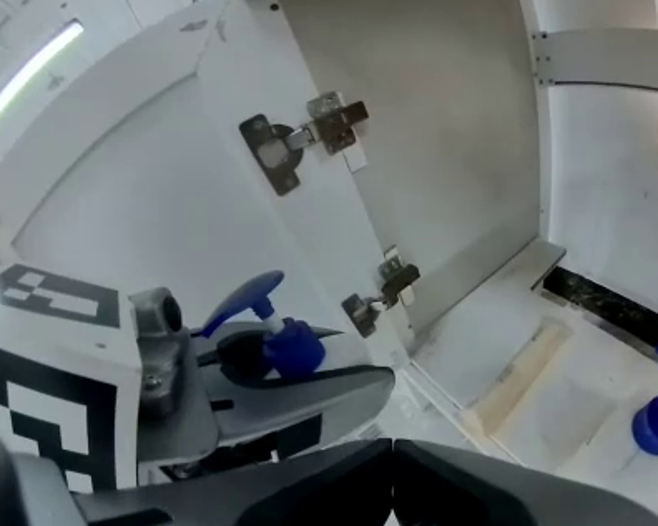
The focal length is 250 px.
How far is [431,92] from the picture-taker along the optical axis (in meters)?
0.249

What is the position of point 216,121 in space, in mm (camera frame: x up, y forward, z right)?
(102, 179, -83)

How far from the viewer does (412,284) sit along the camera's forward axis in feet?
1.074

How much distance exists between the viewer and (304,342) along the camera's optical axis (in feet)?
0.438

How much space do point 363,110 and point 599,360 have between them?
39.2cm

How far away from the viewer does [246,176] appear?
0.652ft

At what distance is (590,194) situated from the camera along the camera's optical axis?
32.3 centimetres

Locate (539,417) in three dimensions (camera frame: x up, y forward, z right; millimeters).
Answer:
(-169, 182, 228)

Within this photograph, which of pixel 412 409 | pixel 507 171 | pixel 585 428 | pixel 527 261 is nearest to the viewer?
pixel 585 428

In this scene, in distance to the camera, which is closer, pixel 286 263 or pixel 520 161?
pixel 286 263

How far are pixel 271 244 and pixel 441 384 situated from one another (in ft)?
0.882

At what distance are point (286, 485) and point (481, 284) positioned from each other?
43.5 centimetres

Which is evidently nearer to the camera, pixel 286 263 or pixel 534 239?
pixel 286 263

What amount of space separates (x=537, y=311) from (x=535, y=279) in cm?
7.7

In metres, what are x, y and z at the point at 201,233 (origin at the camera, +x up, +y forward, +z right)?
(0.025, 0.202, -0.100)

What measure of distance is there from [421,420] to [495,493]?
0.520 metres

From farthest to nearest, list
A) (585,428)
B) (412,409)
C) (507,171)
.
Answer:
(412,409) → (507,171) → (585,428)

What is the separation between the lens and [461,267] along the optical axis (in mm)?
357

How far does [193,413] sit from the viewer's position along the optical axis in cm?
8.2

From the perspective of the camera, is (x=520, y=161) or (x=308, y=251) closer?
(x=308, y=251)

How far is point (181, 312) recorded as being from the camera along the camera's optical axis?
0.215 metres

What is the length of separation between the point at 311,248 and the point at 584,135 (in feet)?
1.640

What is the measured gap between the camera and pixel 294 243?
230 mm
